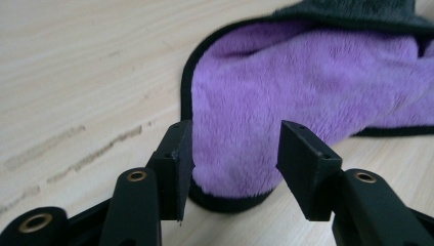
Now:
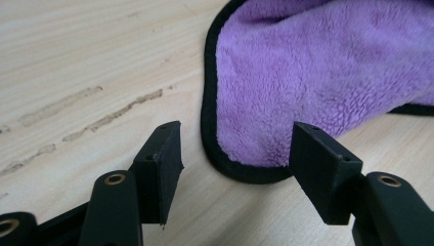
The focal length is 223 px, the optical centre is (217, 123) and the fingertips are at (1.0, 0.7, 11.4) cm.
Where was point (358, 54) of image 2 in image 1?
[319, 86]
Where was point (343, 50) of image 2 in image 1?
[306, 82]
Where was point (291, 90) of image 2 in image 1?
[260, 122]
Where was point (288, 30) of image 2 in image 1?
[257, 64]
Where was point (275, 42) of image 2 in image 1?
[246, 76]
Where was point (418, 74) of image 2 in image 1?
[366, 105]
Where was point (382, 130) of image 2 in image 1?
[344, 154]
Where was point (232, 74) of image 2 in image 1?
[206, 108]
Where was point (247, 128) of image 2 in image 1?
[219, 160]
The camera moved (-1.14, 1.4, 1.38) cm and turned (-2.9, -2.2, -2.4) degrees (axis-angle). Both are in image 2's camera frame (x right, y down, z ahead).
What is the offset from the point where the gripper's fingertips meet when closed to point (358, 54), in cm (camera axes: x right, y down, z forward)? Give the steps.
Same point in image 1: (319, 86)
Lens distortion: small
Corrected for the turn = (319, 86) rotated by (2.9, 2.2, 2.4) degrees = (332, 78)
Disparity in x = 332 − 358 = -26 px
Pixels from centre = 332 − 217 = 115 px
Depth = (focal length × move right − pixels from centre × move ahead) ÷ disparity = (223 × (-1.14) − 115 × 1.38) ÷ (-26) = (-254.22 − 158.7) ÷ (-26) = -412.92 ÷ (-26) = 15.9 cm
Right of the camera = (x − centre x) × depth ÷ focal length = (358 − 217) × 15.9 ÷ 223 = 10.1 cm
Down from the camera = (y − centre y) × depth ÷ focal length = (54 − 123) × 15.9 ÷ 223 = -4.9 cm
From the fingertips = (right, down, depth) − fingertips = (10.1, -4.9, 15.9) − (1.0, 0.7, 11.4) = (9.1, -5.6, 4.5) cm
Between the fingers? no
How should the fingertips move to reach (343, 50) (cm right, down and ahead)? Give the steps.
Same point in image 1: (306, 82)
Lens distortion: small
Corrected for the turn = (306, 82) rotated by (2.9, 2.2, 2.4) degrees = (319, 73)
Disparity in x = 319 − 343 = -24 px
Pixels from centre = 319 − 217 = 102 px
Depth = (focal length × move right − pixels from centre × move ahead) ÷ disparity = (223 × (-1.14) − 102 × 1.38) ÷ (-24) = (-254.22 − 140.76) ÷ (-24) = -394.98 ÷ (-24) = 16.5 cm
Right of the camera = (x − centre x) × depth ÷ focal length = (343 − 217) × 16.5 ÷ 223 = 9.3 cm
Down from the camera = (y − centre y) × depth ÷ focal length = (50 − 123) × 16.5 ÷ 223 = -5.4 cm
From the fingertips = (right, down, depth) − fingertips = (9.3, -5.4, 16.5) − (1.0, 0.7, 11.4) = (8.3, -6.1, 5.1) cm
Between the fingers? no
